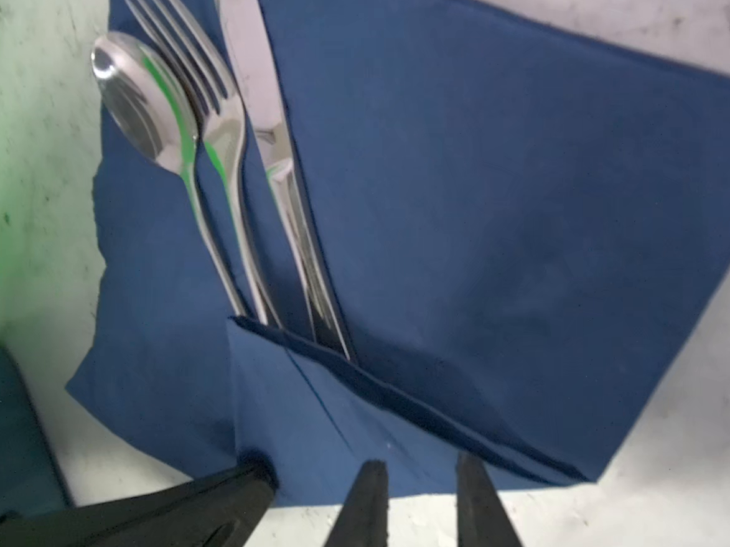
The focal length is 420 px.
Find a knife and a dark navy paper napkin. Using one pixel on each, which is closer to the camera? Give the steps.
Knife: at (247, 43), depth ~ 13.0 cm
Dark navy paper napkin: at (542, 175), depth ~ 9.8 cm
Comparison: 9.8 < 13.0
Closer: dark navy paper napkin
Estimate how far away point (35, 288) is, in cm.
22.7
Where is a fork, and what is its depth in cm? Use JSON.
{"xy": [177, 32], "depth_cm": 13.7}
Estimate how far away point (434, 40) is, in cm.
10.4
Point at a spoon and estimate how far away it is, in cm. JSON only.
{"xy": [144, 94], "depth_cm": 13.8}
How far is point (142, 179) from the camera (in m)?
0.16
